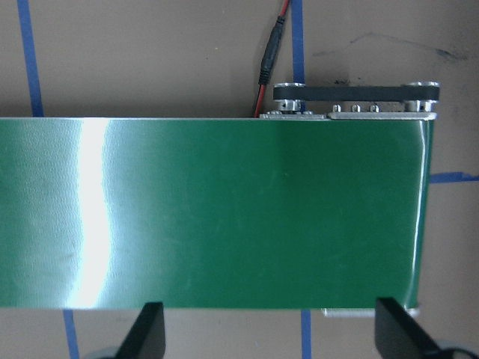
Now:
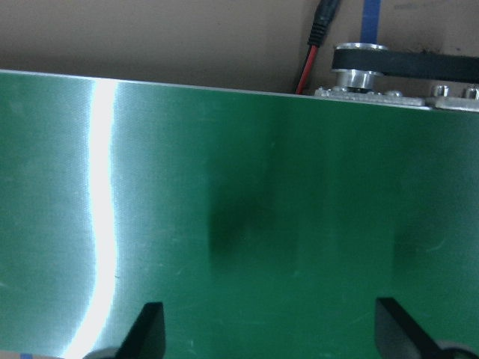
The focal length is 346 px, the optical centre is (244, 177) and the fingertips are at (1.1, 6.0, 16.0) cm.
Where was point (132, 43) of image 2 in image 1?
[139, 91]
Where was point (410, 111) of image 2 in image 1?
[317, 123]
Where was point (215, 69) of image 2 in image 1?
[198, 104]
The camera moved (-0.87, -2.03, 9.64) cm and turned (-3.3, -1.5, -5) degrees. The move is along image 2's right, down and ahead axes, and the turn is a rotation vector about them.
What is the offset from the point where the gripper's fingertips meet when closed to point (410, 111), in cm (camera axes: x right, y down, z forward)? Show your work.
In image 1: (317, 123)
Lens distortion: small
With the camera's turn undone = (317, 123) rotated by (3.3, 1.5, 5) degrees = (333, 109)
Shift in x = 333 - 410 = -77 px
Pixels from centre = 333 - 244 = 89 px
Depth = (focal length * move right - pixels from centre * move ahead) / shift = (346 * (-0.87) - 89 * 9.64) / (-77) = (-301.02 - 857.96) / (-77) = -1158.98 / (-77) = 15.1 cm
Right of the camera = (x - centre x) * depth / focal length = (410 - 244) * 15.1 / 346 = 7.2 cm
Down from the camera = (y - centre y) * depth / focal length = (111 - 177) * 15.1 / 346 = -2.9 cm
Offset = (right, down, depth) - fingertips = (7.2, -2.9, 15.1) - (1.1, 6.0, 16.0) = (6.1, -8.9, -0.9) cm
Is that point where the fingertips would close? no
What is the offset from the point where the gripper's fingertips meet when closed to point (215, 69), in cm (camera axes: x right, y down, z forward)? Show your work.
In image 1: (198, 104)
Lens distortion: small, but the point shifts too little to triangulate reliably
Estimated depth: about 21.4 cm
Right of the camera = (x - centre x) * depth / focal length = (215 - 244) * 21.4 / 346 = -1.8 cm
Down from the camera = (y - centre y) * depth / focal length = (69 - 177) * 21.4 / 346 = -6.7 cm
Offset = (right, down, depth) - fingertips = (-1.8, -6.7, 21.4) - (1.1, 6.0, 16.0) = (-2.9, -12.7, 5.4) cm
Is that point where the fingertips would close? no
